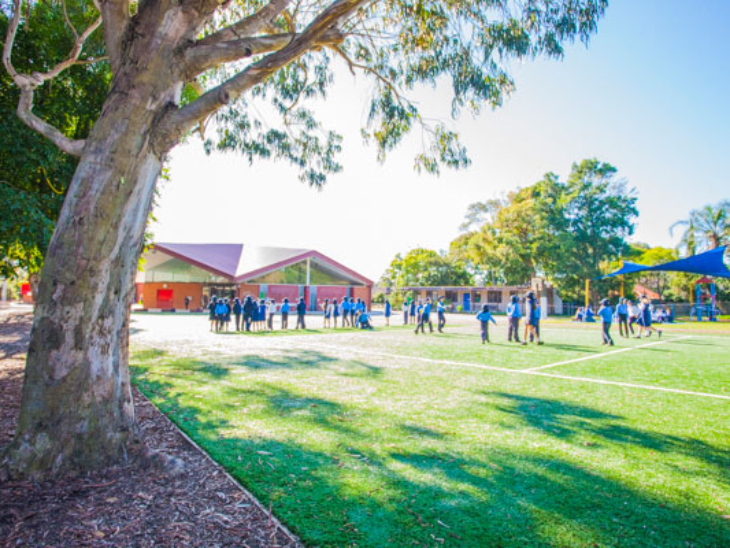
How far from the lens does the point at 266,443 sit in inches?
170

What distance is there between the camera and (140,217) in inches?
151

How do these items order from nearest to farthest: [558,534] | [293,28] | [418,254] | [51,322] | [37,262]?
[558,534]
[51,322]
[293,28]
[37,262]
[418,254]

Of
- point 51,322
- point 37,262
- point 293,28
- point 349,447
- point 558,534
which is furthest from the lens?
point 37,262

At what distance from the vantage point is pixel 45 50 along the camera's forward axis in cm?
912

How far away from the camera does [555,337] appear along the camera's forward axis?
1716 cm

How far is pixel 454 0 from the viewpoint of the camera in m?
7.29

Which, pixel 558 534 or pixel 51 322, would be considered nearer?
pixel 558 534

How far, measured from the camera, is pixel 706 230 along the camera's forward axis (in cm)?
3802

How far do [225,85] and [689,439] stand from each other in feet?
19.8

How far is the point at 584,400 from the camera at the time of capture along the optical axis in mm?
6195

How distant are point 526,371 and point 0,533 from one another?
8185mm

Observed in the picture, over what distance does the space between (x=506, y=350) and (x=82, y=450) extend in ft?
36.4

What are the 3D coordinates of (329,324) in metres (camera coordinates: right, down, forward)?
(-2.06, 2.95, 24.76)

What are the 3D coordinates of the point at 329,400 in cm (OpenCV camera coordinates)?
(-51, 184, 610)

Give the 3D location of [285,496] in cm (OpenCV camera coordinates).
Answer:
(-59, 167, 316)

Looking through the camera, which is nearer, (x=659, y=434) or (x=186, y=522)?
(x=186, y=522)

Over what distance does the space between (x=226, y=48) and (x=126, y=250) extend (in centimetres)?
217

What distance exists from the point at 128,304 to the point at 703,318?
3952 cm

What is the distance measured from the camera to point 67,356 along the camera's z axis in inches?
134

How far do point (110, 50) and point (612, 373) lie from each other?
974cm

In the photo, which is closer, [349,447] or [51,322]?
[51,322]

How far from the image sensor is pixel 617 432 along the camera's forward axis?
4.72 m
